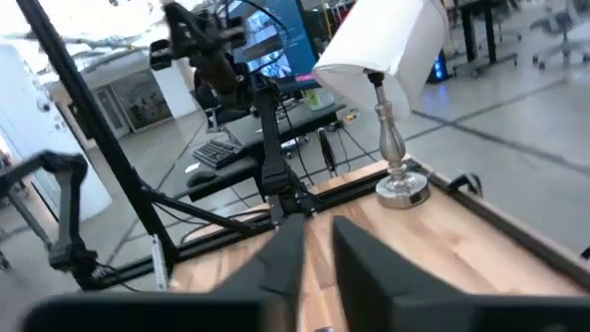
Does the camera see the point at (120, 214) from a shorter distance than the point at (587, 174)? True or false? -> False
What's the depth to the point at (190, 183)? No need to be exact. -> Maybe 1.2 m.
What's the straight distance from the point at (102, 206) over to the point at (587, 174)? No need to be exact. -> roughly 4.9 m
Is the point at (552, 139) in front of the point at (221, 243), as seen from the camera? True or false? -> False
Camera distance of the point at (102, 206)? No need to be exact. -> Around 4.1 m.
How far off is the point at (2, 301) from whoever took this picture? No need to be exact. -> Roughly 2.8 m from the viewpoint.
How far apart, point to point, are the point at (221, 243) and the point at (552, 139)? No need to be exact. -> Looks like 2.9 m.
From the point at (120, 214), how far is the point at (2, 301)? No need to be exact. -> Looks like 1.4 m.
